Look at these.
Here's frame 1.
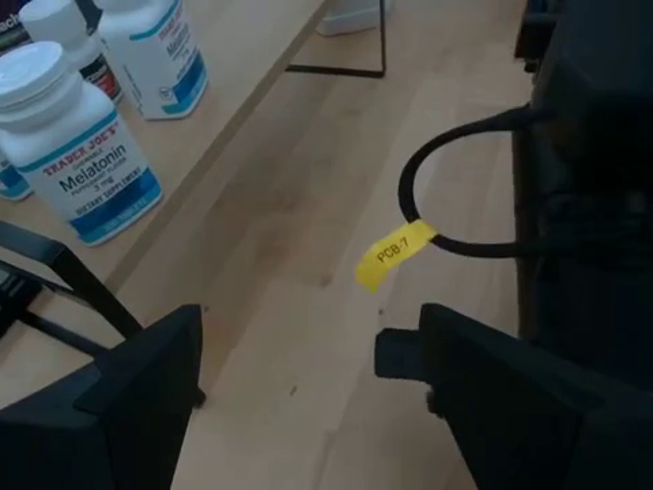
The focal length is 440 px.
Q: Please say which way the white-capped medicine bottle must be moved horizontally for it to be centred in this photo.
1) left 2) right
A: 2
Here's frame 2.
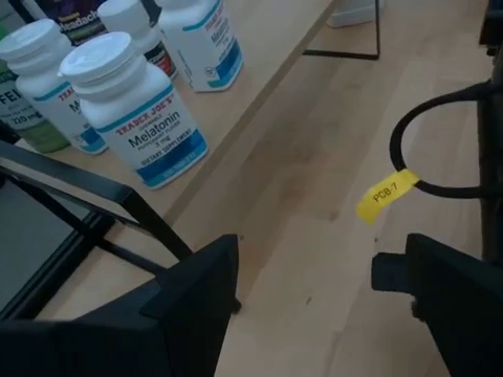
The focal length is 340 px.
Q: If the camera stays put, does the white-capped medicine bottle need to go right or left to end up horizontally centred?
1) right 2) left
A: 1
